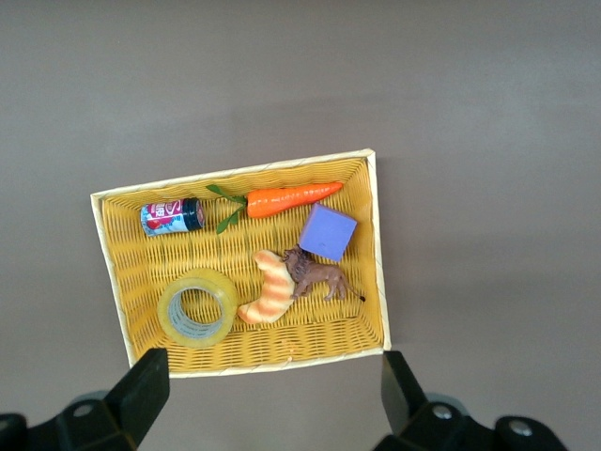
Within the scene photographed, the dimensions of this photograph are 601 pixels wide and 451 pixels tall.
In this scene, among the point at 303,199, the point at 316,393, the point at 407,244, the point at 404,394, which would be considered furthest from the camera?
the point at 316,393

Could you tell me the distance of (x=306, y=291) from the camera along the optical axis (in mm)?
555

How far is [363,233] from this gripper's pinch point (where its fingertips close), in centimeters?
37.6

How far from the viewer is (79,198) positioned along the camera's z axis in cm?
55.8

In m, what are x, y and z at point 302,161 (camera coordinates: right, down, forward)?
(0.000, -0.087, 0.483)

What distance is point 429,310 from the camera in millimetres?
578

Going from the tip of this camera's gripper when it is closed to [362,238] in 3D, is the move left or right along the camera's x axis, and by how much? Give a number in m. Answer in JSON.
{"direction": "right", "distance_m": 0.098}

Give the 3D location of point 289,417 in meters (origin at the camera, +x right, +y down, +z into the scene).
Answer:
(-0.022, 0.321, 0.609)

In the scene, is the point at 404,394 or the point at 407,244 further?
the point at 407,244

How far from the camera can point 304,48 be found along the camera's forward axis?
0.523 m

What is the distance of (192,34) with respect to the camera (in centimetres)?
52.2

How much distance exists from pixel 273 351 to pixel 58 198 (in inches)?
16.04

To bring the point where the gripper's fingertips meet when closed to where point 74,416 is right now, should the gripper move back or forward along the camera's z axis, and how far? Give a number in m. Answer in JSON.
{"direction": "back", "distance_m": 0.062}

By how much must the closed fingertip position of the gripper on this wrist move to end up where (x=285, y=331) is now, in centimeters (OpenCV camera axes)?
(-1.7, 10.5, 41.0)

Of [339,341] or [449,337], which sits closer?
[339,341]

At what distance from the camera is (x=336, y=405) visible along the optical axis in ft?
1.983

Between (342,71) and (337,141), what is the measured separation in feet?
0.327

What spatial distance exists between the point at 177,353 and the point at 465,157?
0.534 metres

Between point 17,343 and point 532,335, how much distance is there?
33.18 inches

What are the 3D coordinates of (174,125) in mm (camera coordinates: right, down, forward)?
(-192, -152, 541)

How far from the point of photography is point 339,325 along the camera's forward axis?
0.565 meters

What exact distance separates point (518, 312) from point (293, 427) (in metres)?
0.416

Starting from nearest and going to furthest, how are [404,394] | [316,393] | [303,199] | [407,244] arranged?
1. [404,394]
2. [303,199]
3. [407,244]
4. [316,393]

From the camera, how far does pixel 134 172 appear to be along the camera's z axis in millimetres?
552

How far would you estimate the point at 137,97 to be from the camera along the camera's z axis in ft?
1.757

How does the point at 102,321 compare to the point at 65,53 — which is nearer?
the point at 65,53

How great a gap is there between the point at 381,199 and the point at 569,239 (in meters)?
0.300
